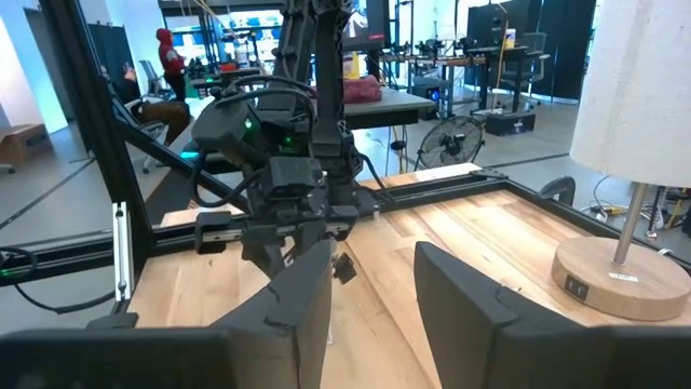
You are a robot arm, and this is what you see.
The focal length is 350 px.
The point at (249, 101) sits 16 in from the camera.
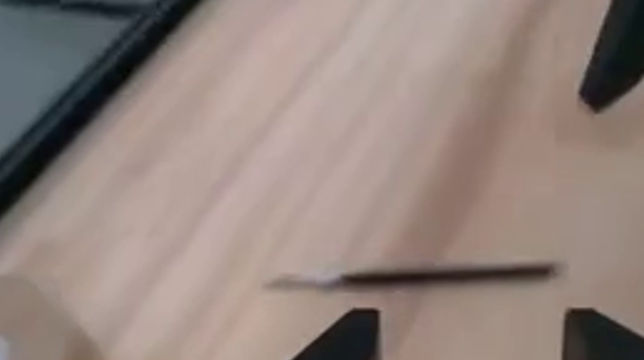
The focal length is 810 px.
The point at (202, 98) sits 21 in from the camera.
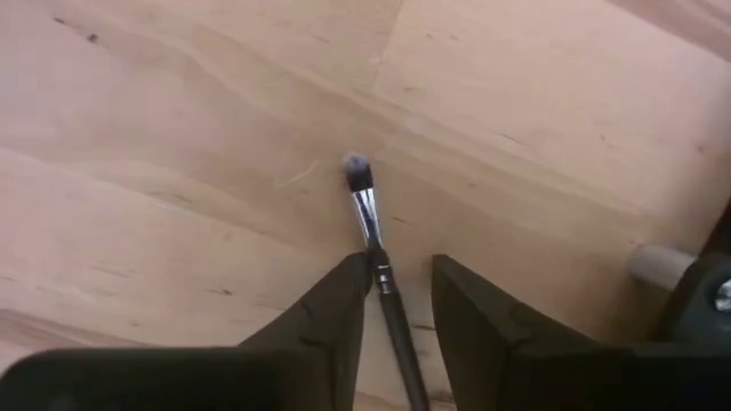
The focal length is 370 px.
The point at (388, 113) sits 4 in from the camera.
